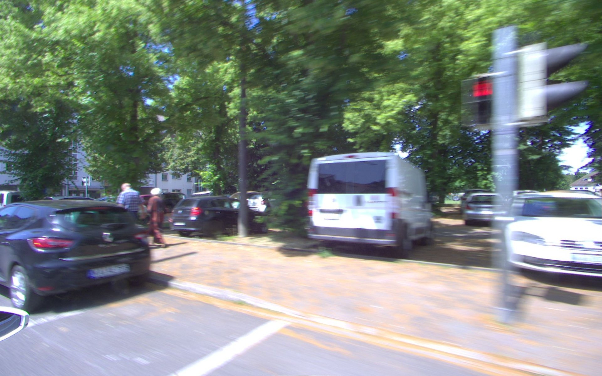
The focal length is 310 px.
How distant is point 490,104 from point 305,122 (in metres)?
4.30

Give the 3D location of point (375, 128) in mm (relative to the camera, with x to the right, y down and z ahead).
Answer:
(3734, -3193, 15606)

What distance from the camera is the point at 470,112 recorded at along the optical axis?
3.59 meters

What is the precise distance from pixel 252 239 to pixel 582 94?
8.80 metres

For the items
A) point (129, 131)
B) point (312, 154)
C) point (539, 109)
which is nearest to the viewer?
point (539, 109)

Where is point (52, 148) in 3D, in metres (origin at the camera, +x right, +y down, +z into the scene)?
(-14.06, -2.45, 17.38)

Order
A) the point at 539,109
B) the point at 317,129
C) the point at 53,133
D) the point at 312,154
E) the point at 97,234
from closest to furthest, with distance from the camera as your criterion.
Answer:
1. the point at 539,109
2. the point at 97,234
3. the point at 317,129
4. the point at 312,154
5. the point at 53,133

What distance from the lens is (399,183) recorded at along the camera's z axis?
6.21 meters

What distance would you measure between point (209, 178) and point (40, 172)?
11.7 meters

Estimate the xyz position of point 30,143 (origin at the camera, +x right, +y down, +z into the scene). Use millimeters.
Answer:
(-14770, -2618, 16801)

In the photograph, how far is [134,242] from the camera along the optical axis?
4.80m

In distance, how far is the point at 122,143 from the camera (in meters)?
13.1

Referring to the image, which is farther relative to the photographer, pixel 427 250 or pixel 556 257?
pixel 427 250

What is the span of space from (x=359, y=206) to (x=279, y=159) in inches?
100

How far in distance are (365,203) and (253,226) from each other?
21.7ft

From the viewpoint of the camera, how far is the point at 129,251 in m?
4.77

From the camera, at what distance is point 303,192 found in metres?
8.55

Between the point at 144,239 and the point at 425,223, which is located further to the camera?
the point at 425,223

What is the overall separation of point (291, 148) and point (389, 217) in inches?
123

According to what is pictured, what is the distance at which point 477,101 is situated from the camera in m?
3.63

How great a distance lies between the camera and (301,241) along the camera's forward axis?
8532 millimetres

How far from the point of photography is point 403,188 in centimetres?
656

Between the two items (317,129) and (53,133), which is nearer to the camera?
(317,129)
